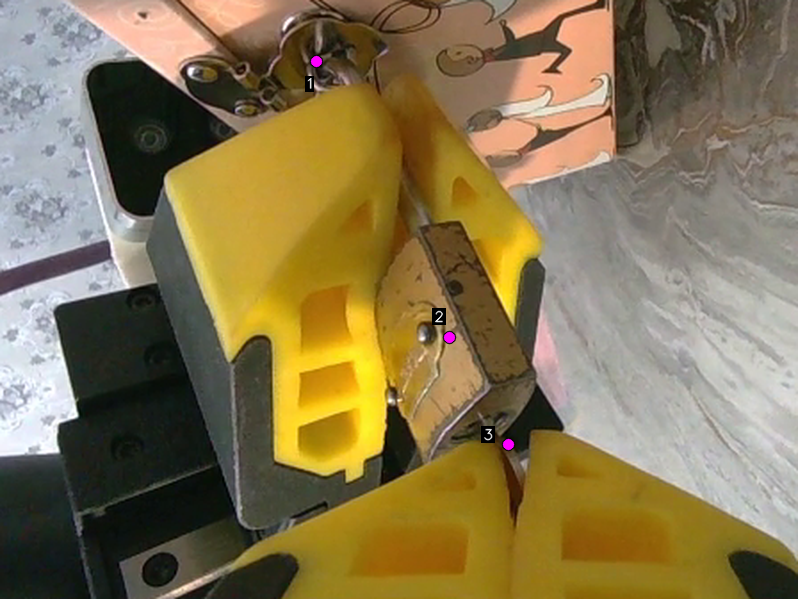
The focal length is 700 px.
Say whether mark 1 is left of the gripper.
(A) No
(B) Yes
(B)
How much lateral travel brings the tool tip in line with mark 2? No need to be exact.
Left by 8 mm.
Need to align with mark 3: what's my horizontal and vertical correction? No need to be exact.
Left by 1 mm / up by 7 mm.
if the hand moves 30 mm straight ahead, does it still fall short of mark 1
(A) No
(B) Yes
(B)
